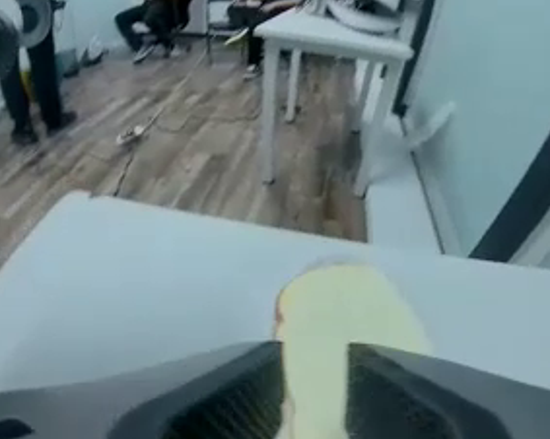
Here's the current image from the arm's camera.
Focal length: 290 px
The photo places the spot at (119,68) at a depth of 2.85 m.
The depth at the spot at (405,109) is 1.97 m.
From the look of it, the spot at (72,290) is 0.23 m from the camera.
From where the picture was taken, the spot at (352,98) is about 2.34 m away.
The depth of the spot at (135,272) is 0.24 m.
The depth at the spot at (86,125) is 1.99 m.
